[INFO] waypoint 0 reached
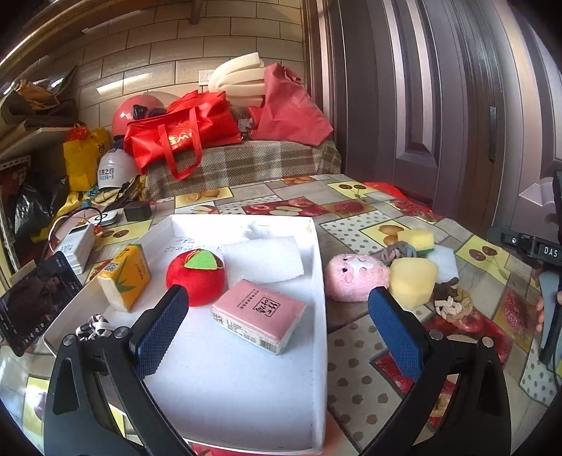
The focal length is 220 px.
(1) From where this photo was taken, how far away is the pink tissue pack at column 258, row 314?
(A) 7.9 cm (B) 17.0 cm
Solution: (B) 17.0 cm
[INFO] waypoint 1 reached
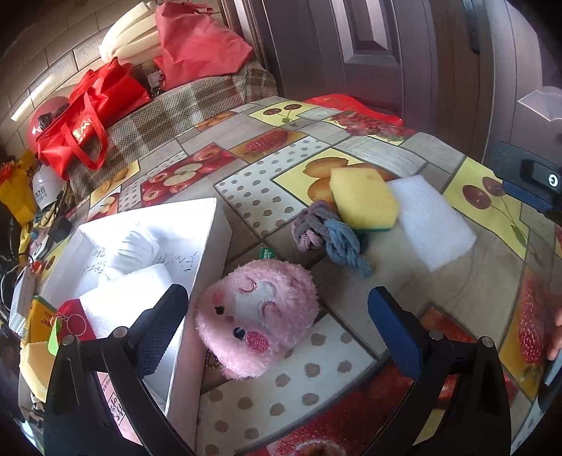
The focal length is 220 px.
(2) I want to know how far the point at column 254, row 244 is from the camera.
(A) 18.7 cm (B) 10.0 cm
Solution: (A) 18.7 cm
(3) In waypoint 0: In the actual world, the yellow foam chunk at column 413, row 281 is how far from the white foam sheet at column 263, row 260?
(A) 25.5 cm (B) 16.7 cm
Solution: (B) 16.7 cm
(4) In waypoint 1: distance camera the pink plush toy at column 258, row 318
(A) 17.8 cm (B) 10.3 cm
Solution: (B) 10.3 cm
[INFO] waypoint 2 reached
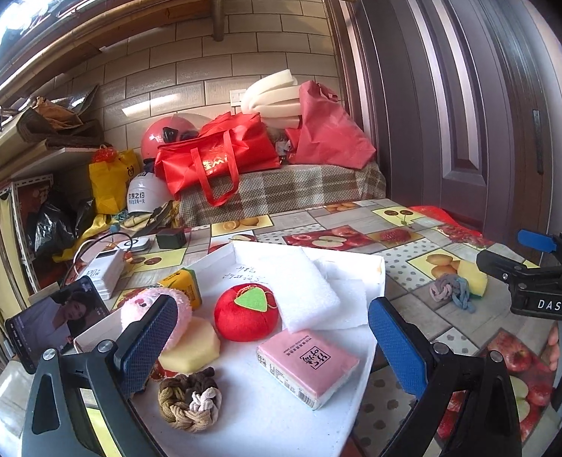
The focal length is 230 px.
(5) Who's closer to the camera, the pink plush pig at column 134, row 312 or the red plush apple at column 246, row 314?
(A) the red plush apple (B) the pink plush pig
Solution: (B) the pink plush pig
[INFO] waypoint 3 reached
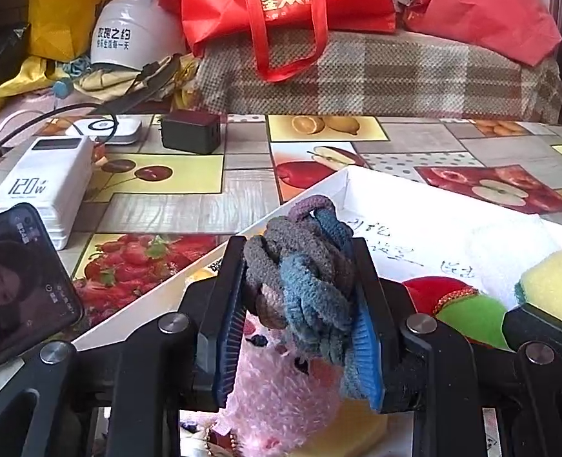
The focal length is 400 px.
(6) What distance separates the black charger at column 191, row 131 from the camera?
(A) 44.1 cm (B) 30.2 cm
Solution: (A) 44.1 cm
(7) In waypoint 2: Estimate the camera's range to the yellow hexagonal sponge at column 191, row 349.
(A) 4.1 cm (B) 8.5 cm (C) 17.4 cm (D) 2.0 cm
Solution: (C) 17.4 cm
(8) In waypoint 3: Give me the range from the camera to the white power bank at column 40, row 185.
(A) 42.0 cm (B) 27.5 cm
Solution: (B) 27.5 cm
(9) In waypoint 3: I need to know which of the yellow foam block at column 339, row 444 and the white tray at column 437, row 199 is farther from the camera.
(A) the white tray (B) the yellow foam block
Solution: (A) the white tray
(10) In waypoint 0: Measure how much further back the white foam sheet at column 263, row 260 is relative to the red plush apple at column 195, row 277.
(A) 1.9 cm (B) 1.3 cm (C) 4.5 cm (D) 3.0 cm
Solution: (C) 4.5 cm
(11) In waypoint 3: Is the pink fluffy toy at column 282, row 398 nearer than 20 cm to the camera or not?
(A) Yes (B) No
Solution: (A) Yes
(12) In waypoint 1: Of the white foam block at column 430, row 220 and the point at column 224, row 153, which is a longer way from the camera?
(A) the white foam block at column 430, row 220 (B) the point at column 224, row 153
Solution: (B) the point at column 224, row 153
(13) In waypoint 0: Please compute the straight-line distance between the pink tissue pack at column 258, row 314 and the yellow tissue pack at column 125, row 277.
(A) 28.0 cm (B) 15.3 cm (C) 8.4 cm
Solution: (B) 15.3 cm
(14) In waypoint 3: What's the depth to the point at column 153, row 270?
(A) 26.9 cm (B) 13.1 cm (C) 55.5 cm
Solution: (A) 26.9 cm
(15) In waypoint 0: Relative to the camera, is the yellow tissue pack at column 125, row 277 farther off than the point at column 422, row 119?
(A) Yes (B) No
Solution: (B) No
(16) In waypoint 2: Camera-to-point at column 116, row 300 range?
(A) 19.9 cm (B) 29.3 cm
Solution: (B) 29.3 cm
